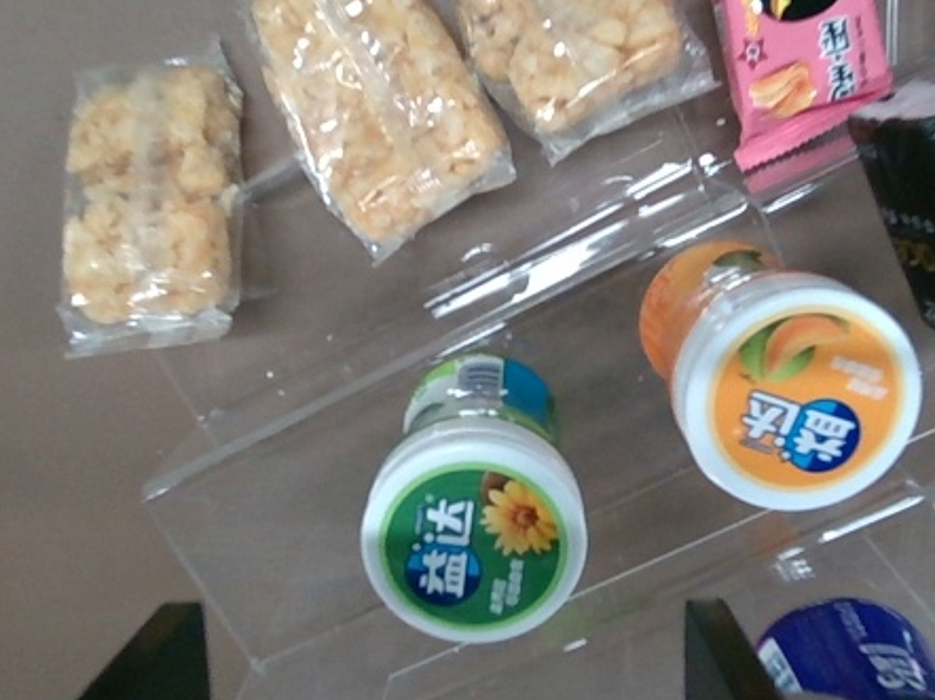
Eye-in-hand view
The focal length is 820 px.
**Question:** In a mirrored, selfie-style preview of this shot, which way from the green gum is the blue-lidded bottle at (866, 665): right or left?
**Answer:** left

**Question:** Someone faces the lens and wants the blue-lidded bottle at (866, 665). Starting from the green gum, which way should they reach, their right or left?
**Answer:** left

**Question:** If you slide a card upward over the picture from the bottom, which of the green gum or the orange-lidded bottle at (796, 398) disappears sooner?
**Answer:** the green gum

